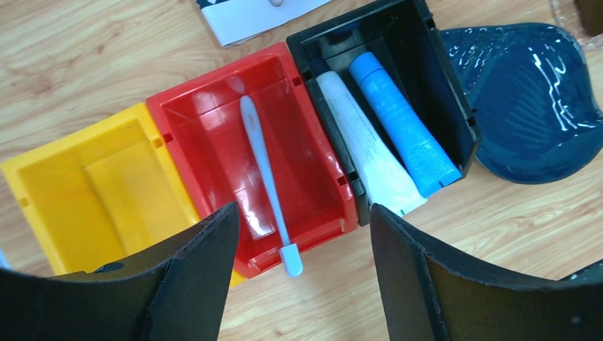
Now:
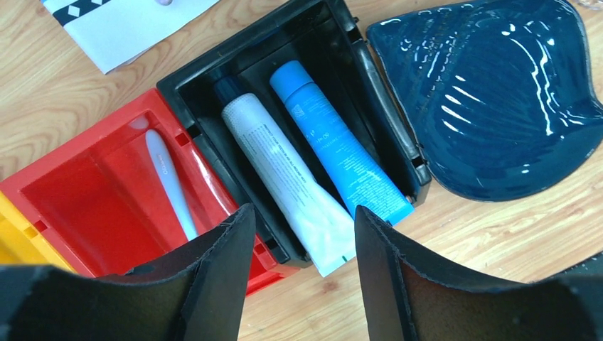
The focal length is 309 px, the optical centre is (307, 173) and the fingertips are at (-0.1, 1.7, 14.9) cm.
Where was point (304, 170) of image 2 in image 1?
[374, 131]
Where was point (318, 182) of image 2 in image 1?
[384, 143]
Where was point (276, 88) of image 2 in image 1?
[354, 71]
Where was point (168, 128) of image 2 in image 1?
[288, 71]
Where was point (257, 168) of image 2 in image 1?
[337, 126]
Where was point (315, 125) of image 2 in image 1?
[386, 97]
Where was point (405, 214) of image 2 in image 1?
[453, 180]
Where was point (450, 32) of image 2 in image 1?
[487, 46]
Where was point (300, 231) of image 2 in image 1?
[367, 182]
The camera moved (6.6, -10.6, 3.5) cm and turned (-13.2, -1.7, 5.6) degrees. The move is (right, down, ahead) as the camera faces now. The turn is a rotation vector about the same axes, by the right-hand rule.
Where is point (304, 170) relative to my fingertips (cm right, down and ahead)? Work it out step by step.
Same point in image 1: (374, 131)
Lens distortion: small
Corrected for the turn = (374, 131) rotated by (13.2, 1.7, -5.6) degrees = (380, 47)
Shift in y = 47 − 170 = -123 px
Pixels from centre = 47 − 173 = -126 px
Depth = (focal length × move down − pixels from centre × move ahead) / shift = (309 × (-10.6) − (-126) × 3.5) / (-123) = (-3275.4 − (-441)) / (-123) = -2834.4 / (-123) = 23.0 cm
Right of the camera = (x − centre x) × depth / focal length = (304 − 307) × 23.0 / 309 = -0.2 cm
Down from the camera = (y − centre y) × depth / focal length = (170 − 173) × 23.0 / 309 = -0.2 cm
From the fingertips = (right, down, depth) − fingertips = (-0.2, -0.2, 23.0) − (-0.1, 1.7, 14.9) = (-0.1, -1.9, 8.1) cm
Would closing now pinch that exact spot? no
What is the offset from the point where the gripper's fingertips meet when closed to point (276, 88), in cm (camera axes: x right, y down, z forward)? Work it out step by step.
Same point in image 1: (354, 71)
Lens distortion: small
Corrected for the turn = (354, 71) rotated by (13.2, 1.7, -5.6) degrees = (354, -22)
Shift in y = -22 − 88 = -110 px
Pixels from centre = -22 − 173 = -195 px
Depth = (focal length × move down − pixels from centre × move ahead) / shift = (309 × (-10.6) − (-195) × 3.5) / (-110) = (-3275.4 − (-682.5)) / (-110) = -2592.9 / (-110) = 23.6 cm
Right of the camera = (x − centre x) × depth / focal length = (276 − 307) × 23.6 / 309 = -2.4 cm
Down from the camera = (y − centre y) × depth / focal length = (88 − 173) × 23.6 / 309 = -6.5 cm
From the fingertips = (right, down, depth) − fingertips = (-2.4, -6.5, 23.6) − (-0.1, 1.7, 14.9) = (-2.3, -8.2, 8.7) cm
Would closing now pinch that exact spot? no
